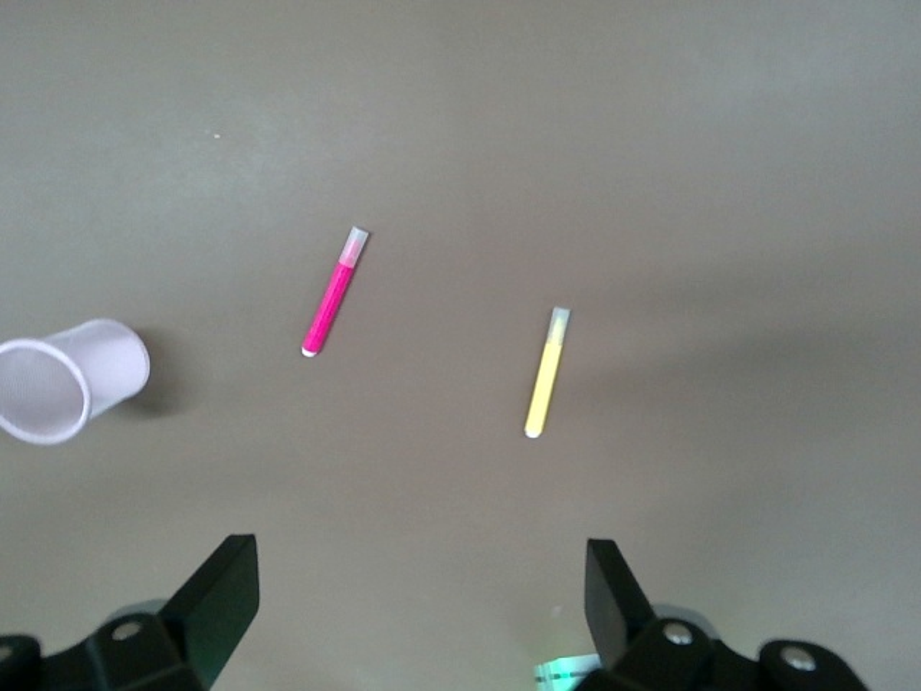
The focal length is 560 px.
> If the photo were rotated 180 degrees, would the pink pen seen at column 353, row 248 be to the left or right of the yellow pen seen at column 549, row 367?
right
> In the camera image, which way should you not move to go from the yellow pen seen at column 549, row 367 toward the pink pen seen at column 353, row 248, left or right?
right
